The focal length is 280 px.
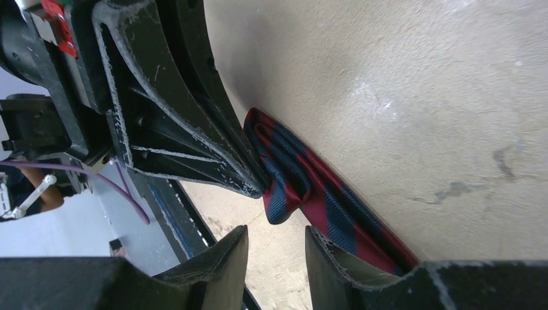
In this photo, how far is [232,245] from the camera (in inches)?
4.27

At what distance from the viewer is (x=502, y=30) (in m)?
0.095

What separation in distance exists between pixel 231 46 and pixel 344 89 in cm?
10.3

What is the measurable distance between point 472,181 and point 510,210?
16 millimetres

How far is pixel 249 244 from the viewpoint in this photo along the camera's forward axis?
26.6 cm

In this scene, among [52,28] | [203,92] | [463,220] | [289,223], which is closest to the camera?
[52,28]

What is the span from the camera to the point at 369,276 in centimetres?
8.0

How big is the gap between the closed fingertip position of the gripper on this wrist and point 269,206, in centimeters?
3.2

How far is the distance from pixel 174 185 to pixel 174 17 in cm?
28.9

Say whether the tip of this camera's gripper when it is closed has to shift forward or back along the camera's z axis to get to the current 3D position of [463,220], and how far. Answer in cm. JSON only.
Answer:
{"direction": "back", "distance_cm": 2.6}

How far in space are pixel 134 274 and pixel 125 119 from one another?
11.5 cm

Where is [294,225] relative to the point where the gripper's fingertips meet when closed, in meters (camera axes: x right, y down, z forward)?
(0.014, 0.013, 0.062)

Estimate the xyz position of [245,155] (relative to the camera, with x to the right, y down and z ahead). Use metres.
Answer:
(-0.020, -0.002, 0.166)

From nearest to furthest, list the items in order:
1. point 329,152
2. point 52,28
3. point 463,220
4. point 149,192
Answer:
point 52,28
point 463,220
point 329,152
point 149,192

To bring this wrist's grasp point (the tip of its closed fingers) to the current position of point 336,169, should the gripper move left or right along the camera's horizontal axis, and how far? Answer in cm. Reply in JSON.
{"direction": "right", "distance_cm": 3.6}

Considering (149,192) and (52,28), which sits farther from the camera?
(149,192)

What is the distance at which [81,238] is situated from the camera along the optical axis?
2.413m

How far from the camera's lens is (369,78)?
135 millimetres

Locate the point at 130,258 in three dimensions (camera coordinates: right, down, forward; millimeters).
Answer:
(-393, 262, 735)

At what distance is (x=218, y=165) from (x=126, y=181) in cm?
45.3

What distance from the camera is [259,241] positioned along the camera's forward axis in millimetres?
252

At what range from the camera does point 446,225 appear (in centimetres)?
12.7

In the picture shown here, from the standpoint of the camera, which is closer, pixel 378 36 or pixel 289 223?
pixel 378 36

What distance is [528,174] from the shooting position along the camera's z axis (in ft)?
0.329

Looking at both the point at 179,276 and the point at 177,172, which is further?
the point at 177,172

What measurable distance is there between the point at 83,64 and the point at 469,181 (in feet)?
0.528

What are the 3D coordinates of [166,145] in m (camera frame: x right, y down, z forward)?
(-0.063, -0.007, 0.157)
